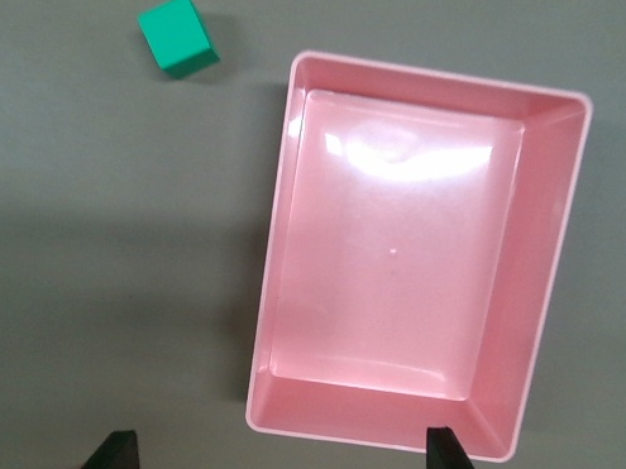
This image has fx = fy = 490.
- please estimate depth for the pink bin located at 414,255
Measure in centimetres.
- 50.5 centimetres
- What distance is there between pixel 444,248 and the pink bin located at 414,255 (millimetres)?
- 32 millimetres
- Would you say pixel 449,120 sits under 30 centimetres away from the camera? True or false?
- false
